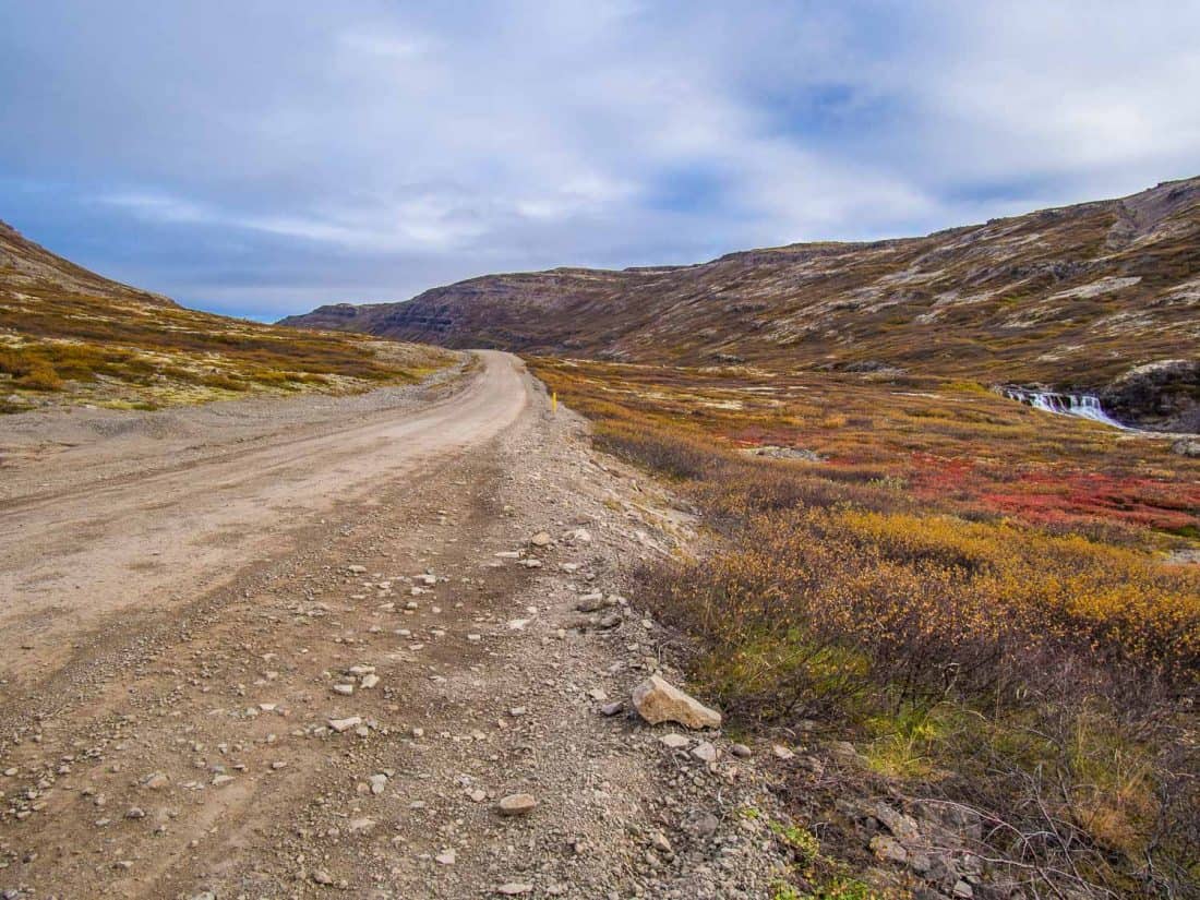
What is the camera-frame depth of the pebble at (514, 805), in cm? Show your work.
Edge pixels: (496, 809), (536, 800)
Physical size parallel to the image plane ≈ 26.0 cm
Size in pixels = √((536 - 496)² + (809 - 800)²) = 41 px
Focal length ≈ 570 px
Depth = focal length × physical size / size in pixels = 570 × 26.0 / 41 = 361.5 cm
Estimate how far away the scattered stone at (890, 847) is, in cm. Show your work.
Edge pixels: (868, 845), (908, 855)
Physical size parallel to the image plane ≈ 24.7 cm
Size in pixels = √((908 - 868)² + (855 - 845)²) = 41 px
Depth = focal length × physical size / size in pixels = 570 × 24.7 / 41 = 343.4 cm
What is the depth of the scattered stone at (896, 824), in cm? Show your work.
Edge pixels: (873, 810), (920, 836)
Physical size parallel to the image plane ≈ 34.1 cm
Size in pixels = √((920 - 873)² + (836 - 810)²) = 54 px
Depth = focal length × physical size / size in pixels = 570 × 34.1 / 54 = 359.9 cm
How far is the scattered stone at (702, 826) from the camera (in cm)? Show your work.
Edge pixels: (682, 829), (719, 820)
Physical size parallel to the image plane ≈ 24.1 cm
Size in pixels = √((719 - 682)² + (829 - 820)²) = 38 px
Depth = focal length × physical size / size in pixels = 570 × 24.1 / 38 = 361.5 cm
